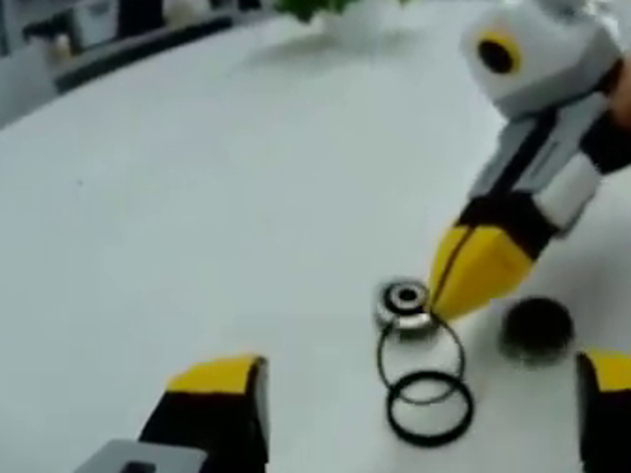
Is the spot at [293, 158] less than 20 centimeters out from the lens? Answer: No
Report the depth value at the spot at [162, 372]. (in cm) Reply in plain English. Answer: About 24 centimeters.
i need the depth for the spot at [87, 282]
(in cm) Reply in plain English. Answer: Roughly 31 centimeters.
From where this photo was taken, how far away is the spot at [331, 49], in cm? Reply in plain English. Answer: 79 centimeters.
